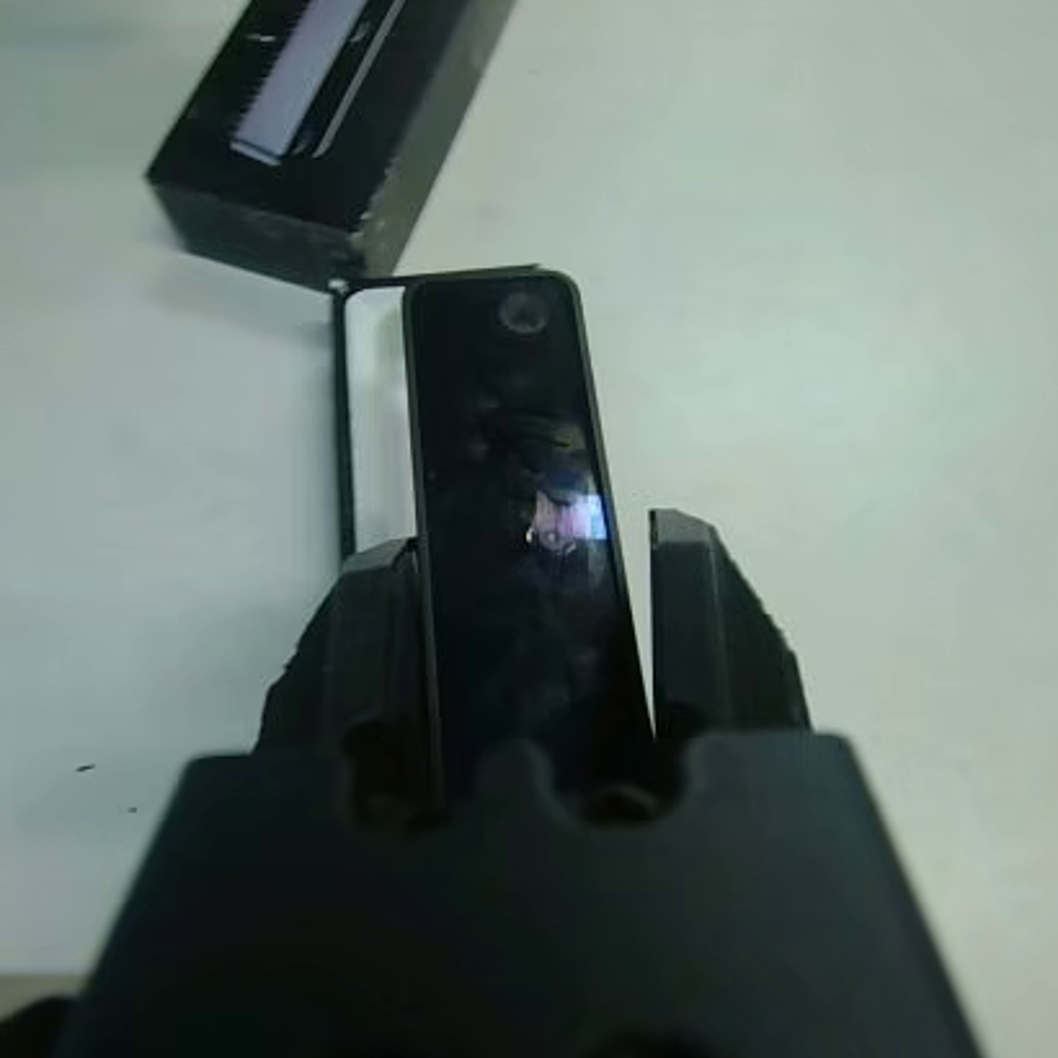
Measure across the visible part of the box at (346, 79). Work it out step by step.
Actual span ≈ 5.9 cm
Opposite edges: (235, 28), (455, 130)
Span in pixels = sqrt((455 - 235)^2 + (130 - 28)^2) = 242 px
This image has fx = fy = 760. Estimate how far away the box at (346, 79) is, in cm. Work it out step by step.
Depth = focal length * actual span / span in pixels = 760 * 5.9 / 242 = 18.5 cm
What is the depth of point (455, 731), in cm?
9.4
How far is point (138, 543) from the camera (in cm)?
18.3
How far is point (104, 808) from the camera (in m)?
0.17
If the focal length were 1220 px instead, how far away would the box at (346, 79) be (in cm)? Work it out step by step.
Depth = focal length * actual span / span in pixels = 1220 * 5.9 / 242 = 29.7 cm
